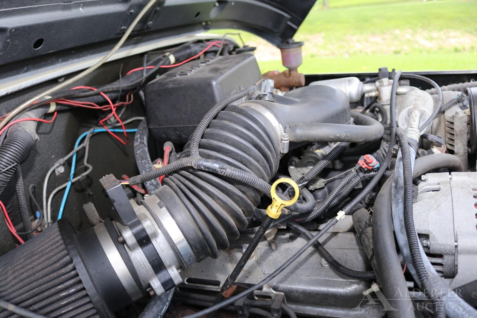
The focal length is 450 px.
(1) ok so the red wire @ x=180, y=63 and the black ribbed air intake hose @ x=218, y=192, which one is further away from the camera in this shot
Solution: The red wire
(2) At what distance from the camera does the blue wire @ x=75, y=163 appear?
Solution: 836 millimeters
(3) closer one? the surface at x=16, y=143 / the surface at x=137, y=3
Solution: The surface at x=16, y=143
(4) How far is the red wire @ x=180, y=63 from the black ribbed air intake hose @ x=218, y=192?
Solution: 462 millimeters
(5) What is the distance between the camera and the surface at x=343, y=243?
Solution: 710 millimeters
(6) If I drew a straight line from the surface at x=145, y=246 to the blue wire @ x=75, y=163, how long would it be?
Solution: 342 millimeters
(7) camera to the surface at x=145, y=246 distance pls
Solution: 566 millimeters
